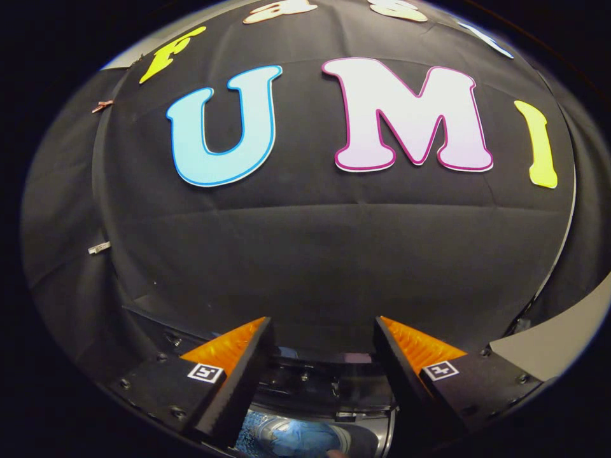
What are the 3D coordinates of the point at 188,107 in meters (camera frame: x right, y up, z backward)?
(-0.310, 0.360, -0.380)

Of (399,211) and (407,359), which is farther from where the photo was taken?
(399,211)

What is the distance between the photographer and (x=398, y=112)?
1.029 ft

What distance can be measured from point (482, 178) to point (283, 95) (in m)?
0.464

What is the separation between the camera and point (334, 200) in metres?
0.395

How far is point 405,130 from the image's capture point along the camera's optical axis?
0.324 meters

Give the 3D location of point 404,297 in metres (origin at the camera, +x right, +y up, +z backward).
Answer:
(0.234, -0.187, -0.433)

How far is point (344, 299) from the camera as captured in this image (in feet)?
1.520

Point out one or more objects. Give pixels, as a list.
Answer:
- washing machine (332, 384)

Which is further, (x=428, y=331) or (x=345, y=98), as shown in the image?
(x=428, y=331)

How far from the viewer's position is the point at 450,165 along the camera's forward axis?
0.325 m

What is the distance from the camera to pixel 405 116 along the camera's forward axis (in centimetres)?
31.3

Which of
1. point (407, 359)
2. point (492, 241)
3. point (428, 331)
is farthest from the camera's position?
point (428, 331)

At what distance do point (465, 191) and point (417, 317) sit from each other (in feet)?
1.253

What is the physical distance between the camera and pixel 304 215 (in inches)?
16.34

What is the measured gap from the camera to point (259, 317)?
538mm

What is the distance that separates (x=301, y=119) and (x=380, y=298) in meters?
0.480

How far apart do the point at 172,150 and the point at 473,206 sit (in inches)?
28.79
